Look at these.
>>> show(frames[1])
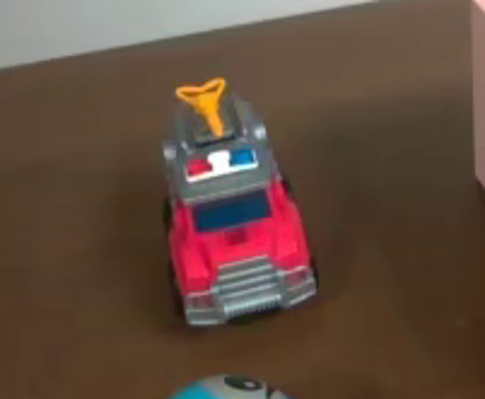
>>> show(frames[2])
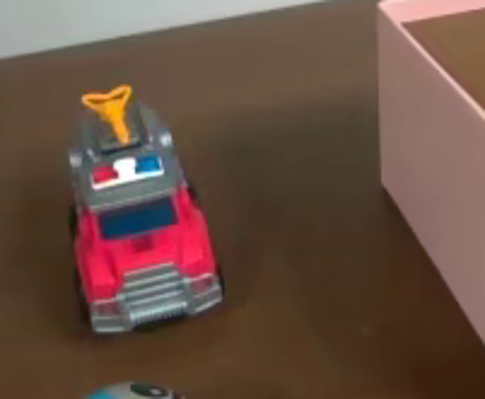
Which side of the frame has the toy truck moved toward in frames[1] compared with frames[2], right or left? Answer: right
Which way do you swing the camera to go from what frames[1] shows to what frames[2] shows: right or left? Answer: right
